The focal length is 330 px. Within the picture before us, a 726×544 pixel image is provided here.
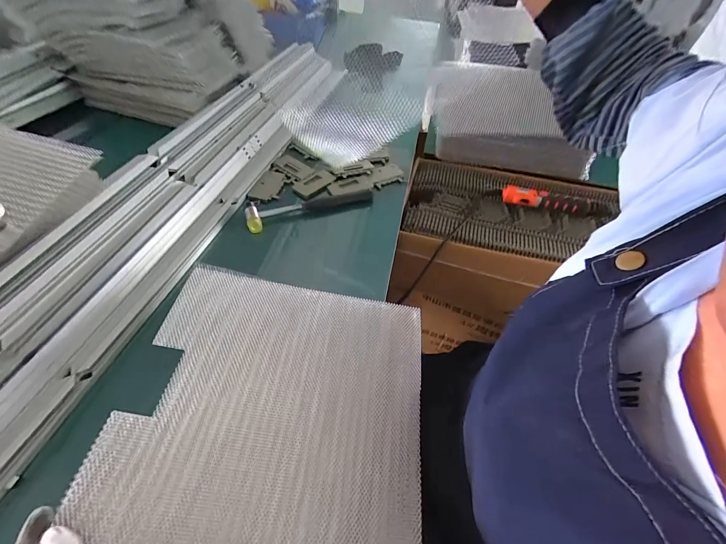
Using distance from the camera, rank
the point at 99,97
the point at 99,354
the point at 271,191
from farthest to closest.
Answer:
the point at 99,97 > the point at 271,191 > the point at 99,354

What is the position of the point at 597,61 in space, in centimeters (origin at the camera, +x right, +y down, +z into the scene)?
(26.8, -24.0, 37.3)

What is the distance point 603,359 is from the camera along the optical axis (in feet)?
0.60

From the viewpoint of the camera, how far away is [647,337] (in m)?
0.20

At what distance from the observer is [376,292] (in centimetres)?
107.3

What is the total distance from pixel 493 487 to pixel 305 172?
59.0cm

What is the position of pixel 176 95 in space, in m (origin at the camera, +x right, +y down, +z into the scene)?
(-0.393, -0.372, 0.690)

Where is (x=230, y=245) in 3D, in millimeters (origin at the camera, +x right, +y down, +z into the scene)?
(-364, -71, 896)

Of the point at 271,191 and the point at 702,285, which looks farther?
the point at 271,191

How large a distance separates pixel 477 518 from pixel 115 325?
483mm

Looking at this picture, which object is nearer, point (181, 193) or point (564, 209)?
point (181, 193)

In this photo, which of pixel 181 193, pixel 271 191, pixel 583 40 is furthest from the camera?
pixel 271 191

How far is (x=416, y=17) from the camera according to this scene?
1.38m

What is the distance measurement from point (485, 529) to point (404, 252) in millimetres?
451

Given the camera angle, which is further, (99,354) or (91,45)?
(91,45)

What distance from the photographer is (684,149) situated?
10.00 inches

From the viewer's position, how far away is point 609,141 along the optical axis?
0.39m

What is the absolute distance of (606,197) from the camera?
705 millimetres

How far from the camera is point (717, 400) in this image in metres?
0.16

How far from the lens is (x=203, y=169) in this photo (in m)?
0.59

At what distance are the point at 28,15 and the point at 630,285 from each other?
107.5 centimetres

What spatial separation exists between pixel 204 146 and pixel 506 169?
64.7cm

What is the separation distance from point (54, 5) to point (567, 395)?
1.00 m
